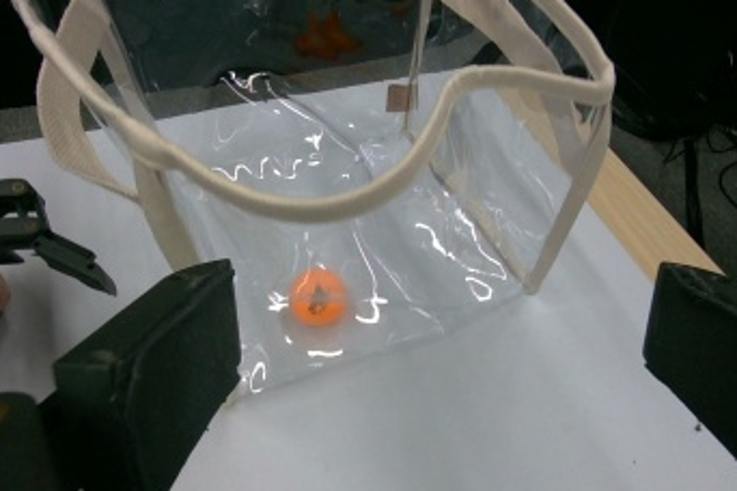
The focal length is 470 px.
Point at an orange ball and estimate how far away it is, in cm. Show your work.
Pixel: (317, 296)
Edge pixels: (317, 268), (317, 326)
Size in pixels = 326 − 268 = 58 px
Physical size ≈ 4.0 cm
Distance = focal length × physical size / size in pixels = 470 × 4.0 / 58 = 32.4 cm
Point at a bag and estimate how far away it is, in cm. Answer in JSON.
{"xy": [363, 160], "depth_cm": 42.3}
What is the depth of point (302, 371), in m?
0.32
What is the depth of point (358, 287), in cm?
35.7
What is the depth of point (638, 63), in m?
1.36
